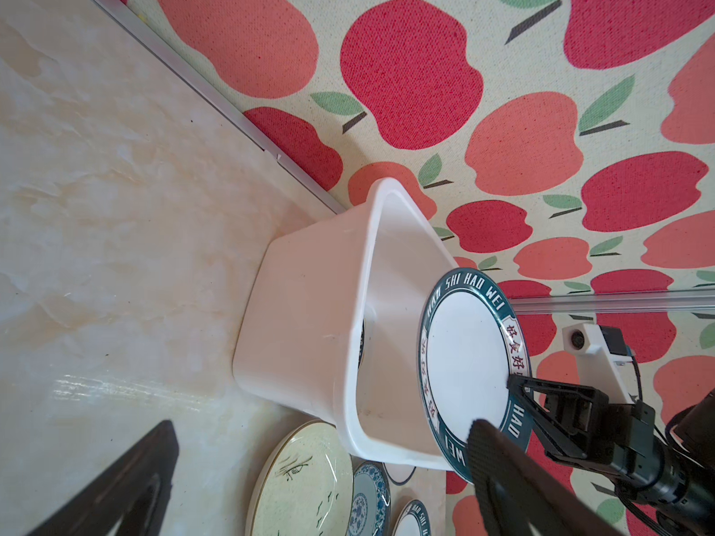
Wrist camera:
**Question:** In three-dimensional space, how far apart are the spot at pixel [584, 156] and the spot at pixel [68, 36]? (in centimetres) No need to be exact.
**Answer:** 59 centimetres.

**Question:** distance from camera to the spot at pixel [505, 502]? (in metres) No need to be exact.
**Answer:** 0.08 metres.

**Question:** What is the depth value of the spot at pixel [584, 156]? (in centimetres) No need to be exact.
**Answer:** 44 centimetres.

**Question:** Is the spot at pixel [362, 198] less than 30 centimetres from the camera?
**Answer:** No.

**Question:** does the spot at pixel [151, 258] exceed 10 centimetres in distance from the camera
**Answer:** Yes.

